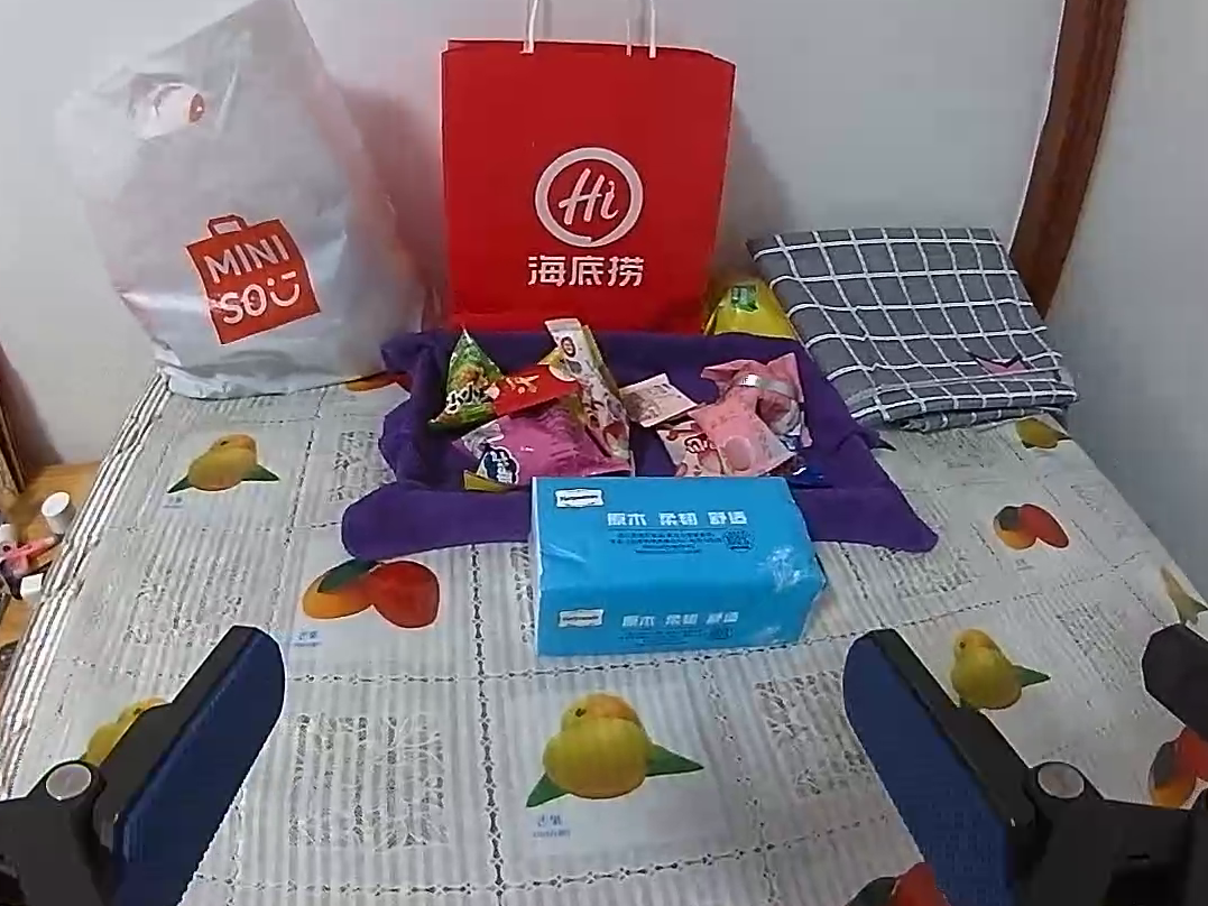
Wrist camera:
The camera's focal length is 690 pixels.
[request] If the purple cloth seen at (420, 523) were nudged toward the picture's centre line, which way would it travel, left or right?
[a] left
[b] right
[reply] b
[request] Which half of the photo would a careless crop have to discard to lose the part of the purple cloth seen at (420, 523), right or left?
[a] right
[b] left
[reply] b
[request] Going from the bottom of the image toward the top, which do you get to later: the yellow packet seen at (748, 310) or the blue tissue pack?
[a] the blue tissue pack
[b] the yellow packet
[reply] b
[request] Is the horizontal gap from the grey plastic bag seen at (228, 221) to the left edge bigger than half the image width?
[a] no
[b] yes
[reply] a
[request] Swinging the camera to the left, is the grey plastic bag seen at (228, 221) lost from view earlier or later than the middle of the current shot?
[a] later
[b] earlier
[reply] a
